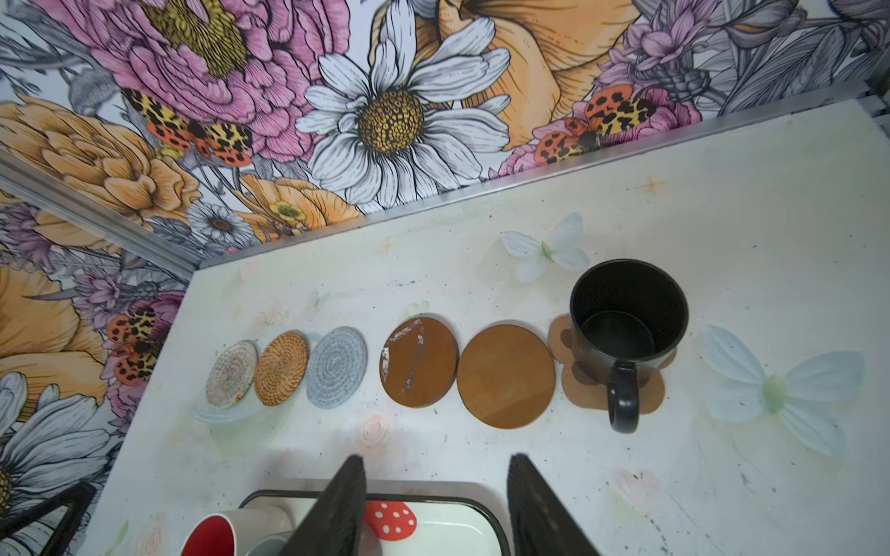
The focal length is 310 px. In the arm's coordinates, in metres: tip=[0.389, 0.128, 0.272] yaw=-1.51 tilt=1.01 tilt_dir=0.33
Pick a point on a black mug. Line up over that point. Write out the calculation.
Black mug: pixel (628, 309)
Where the gripper would land: (536, 471)
Offset right in the picture ≈ 0.115 m
Offset up in the picture ≈ 0.136 m
Picture right, in the arm's axes = (cos(yaw), sin(yaw)) = (cos(-1.51), sin(-1.51)) = (0.061, -0.998)
Picture up, in the arm's axes = (-sin(yaw), cos(yaw)) = (0.998, 0.061)
Move = offset right · picture right + offset up · picture up = 0.115 · (0.061, -0.998) + 0.136 · (0.998, 0.061) = (0.143, -0.106) m
New position = tip + move = (0.389, 0.128) + (0.143, -0.106) = (0.532, 0.022) m
Length of the move = √(0.143² + (-0.106)²) = 0.178 m
Lined up before moving (within 0.02 m)? 0.178 ≥ 0.02, so no
